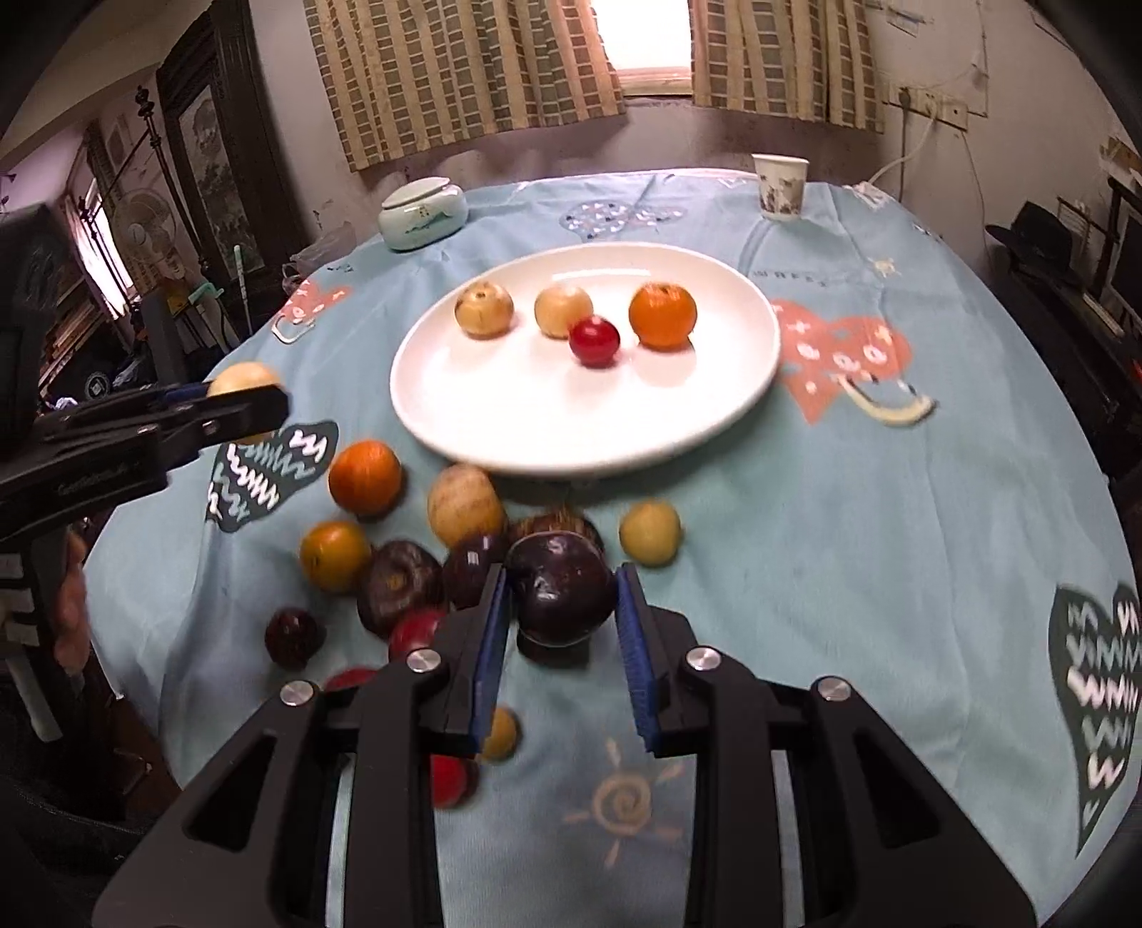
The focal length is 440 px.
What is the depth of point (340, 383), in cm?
34.3
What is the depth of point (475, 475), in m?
0.197
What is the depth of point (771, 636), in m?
0.157
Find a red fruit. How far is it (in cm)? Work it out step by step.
Location: (592, 340)
Opposite edges: (577, 323), (612, 358)
Apparent size = √((612 − 577)² + (358 − 323)²) = 49 px
True size ≈ 3.2 cm
Distance = focal length × true size / apparent size = 440 × 3.2 / 49 = 28.7 cm
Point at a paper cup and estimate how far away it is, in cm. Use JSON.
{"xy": [783, 175], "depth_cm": 39.1}
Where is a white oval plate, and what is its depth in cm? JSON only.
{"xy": [513, 404], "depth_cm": 27.2}
